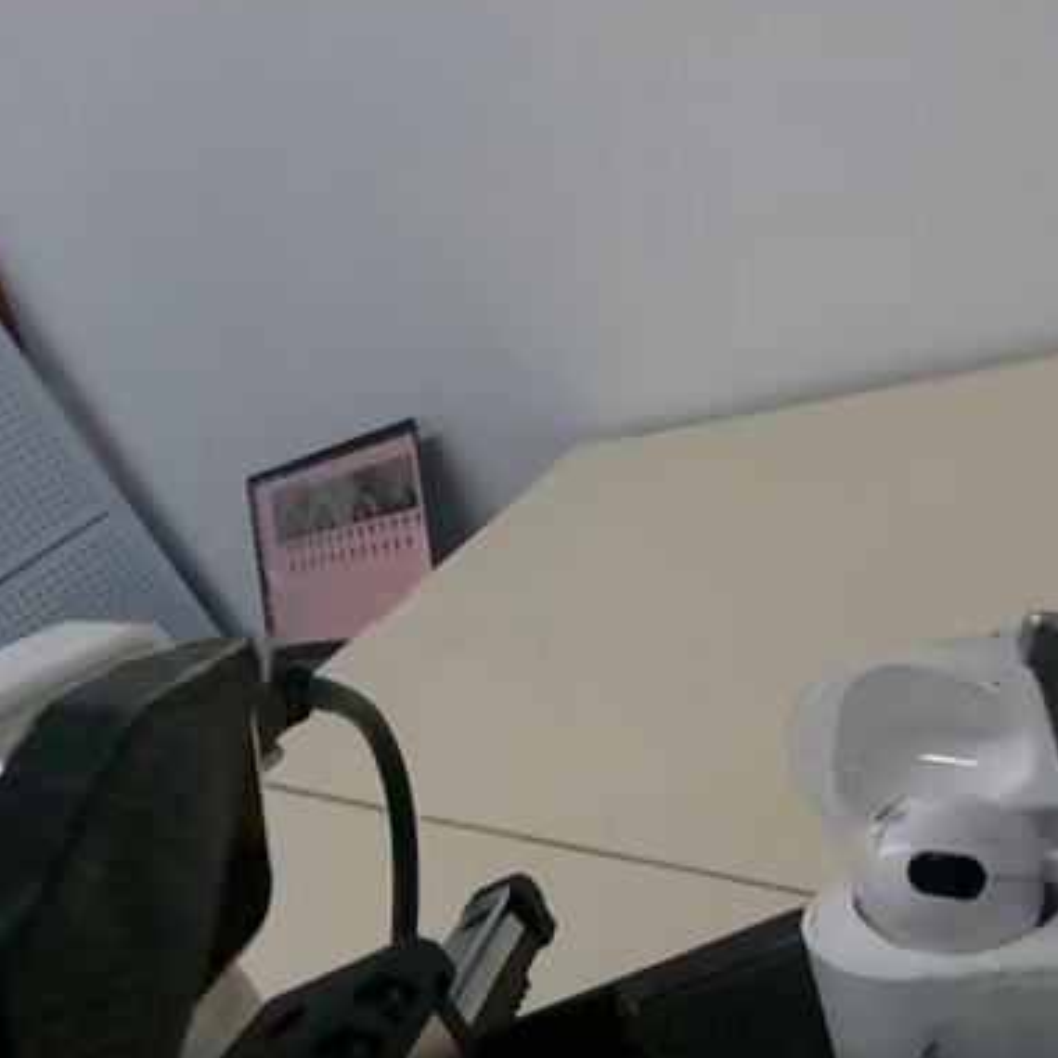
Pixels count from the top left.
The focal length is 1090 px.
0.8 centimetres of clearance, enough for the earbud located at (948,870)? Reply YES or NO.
NO

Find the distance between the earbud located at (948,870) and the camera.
11 centimetres

